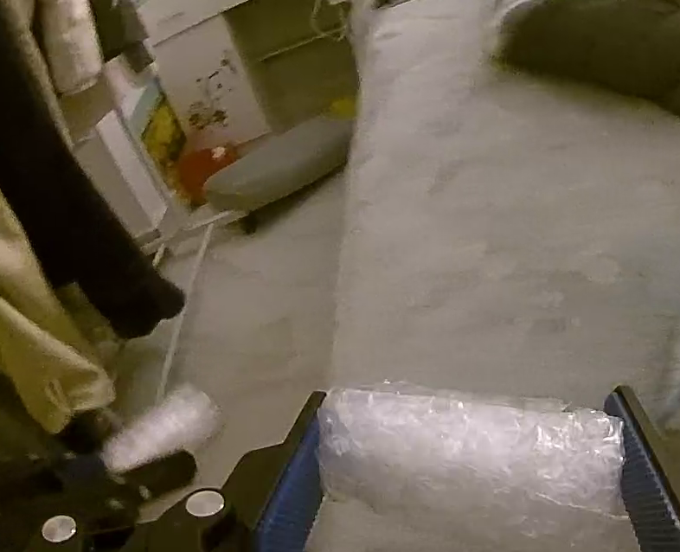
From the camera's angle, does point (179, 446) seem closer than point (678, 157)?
Yes

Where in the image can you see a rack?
(188, 310)

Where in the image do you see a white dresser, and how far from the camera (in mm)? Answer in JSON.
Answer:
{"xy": [247, 22], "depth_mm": 1650}

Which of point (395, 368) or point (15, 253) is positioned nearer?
point (395, 368)

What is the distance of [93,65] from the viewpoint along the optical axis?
0.956m

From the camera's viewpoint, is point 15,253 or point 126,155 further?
point 126,155

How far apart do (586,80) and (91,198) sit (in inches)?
22.82

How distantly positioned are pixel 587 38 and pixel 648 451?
42.5 centimetres

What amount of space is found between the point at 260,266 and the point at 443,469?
3.910 feet

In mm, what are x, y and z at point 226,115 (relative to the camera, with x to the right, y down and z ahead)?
(-400, -525, 1709)

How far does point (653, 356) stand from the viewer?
0.683ft

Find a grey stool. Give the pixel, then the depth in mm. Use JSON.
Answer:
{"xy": [278, 169], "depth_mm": 1422}

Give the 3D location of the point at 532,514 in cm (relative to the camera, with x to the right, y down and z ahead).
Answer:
(3.3, 4.5, 8.6)

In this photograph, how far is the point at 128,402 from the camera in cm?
104.0

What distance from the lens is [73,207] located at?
2.007 ft

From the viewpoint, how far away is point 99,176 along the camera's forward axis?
1342 millimetres

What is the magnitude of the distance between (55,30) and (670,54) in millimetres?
1013

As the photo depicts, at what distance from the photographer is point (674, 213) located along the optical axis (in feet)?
0.880

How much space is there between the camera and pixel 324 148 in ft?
4.805

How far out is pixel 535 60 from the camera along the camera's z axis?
474 mm
